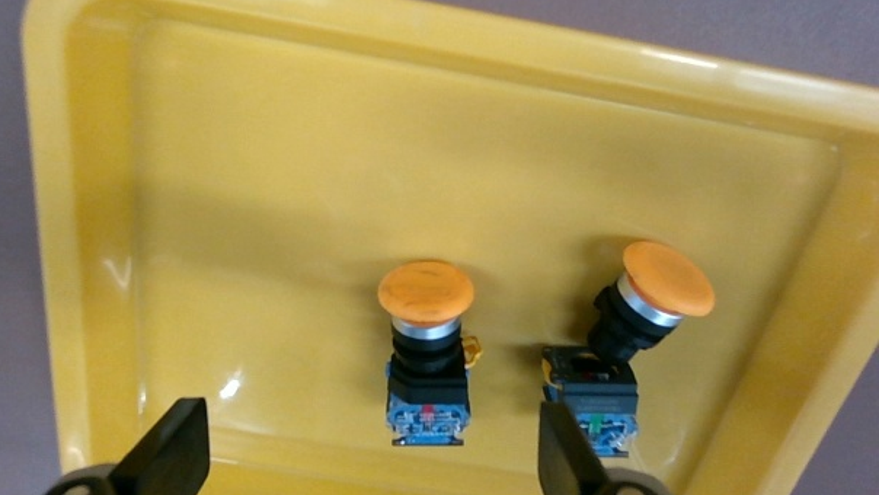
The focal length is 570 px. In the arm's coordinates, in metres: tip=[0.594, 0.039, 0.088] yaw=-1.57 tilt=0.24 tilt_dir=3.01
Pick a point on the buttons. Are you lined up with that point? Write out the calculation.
Buttons: at (428, 386)
Spot straight below the gripper: (391, 313)
Offset right in the image ≈ 0.014 m
Offset up in the image ≈ -0.036 m
Image right, in the arm's axes = (cos(yaw), sin(yaw)) = (cos(-1.57), sin(-1.57)) = (0.001, -1.000)
Image up, in the arm's axes = (-sin(yaw), cos(yaw)) = (1.000, 0.001)
Move = offset right × image right + offset up × image up = 0.014 × (0.001, -1.000) + (-0.036) × (1.000, 0.001) = (-0.036, -0.014) m
Target = tip + move = (0.594, 0.039) + (-0.036, -0.014) = (0.558, 0.025) m
Length of the move = √((-0.036)² + (-0.014)²) = 0.039 m
Lined up (within 0.02 m)? 0.039 ≥ 0.02, so no
